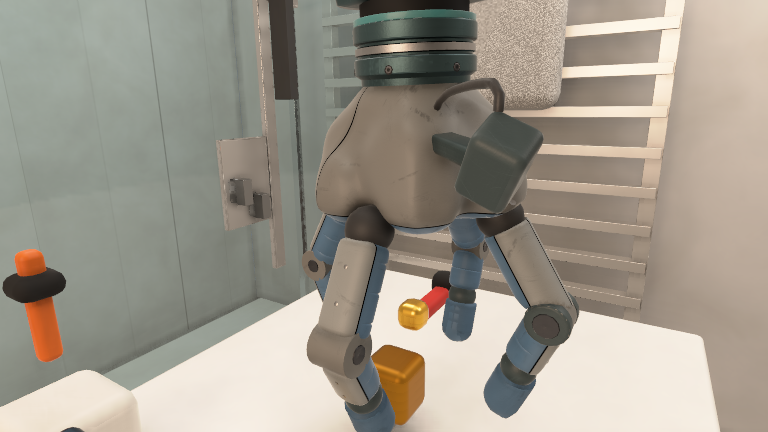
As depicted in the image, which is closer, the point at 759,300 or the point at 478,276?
the point at 478,276

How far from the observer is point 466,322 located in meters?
0.297

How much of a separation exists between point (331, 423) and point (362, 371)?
0.952ft

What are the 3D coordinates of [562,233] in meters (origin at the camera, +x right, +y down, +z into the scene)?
(0.721, 0.071, 1.771)

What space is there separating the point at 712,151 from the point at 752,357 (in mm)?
735

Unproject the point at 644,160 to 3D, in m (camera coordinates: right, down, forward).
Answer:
(0.843, -0.180, 1.419)

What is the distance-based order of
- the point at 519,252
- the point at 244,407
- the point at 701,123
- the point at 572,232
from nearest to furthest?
the point at 519,252 → the point at 244,407 → the point at 701,123 → the point at 572,232

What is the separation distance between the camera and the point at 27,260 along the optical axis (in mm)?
317

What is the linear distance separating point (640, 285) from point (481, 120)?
1570 mm

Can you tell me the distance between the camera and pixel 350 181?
200 mm

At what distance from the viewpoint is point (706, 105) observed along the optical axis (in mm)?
1445

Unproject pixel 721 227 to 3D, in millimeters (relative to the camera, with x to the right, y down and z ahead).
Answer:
(1150, 39, 1494)

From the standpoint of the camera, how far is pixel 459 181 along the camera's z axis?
0.139m

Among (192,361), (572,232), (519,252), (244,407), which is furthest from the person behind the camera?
(572,232)

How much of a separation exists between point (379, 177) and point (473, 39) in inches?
3.14

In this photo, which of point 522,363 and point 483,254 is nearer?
point 522,363

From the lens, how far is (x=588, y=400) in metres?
0.473

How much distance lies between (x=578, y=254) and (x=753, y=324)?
2.031ft

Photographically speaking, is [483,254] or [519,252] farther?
[483,254]

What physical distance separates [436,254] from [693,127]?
111.4 centimetres

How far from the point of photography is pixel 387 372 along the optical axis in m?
0.390

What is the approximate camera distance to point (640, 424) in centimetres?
43.7

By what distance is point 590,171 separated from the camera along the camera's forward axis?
1.669 metres
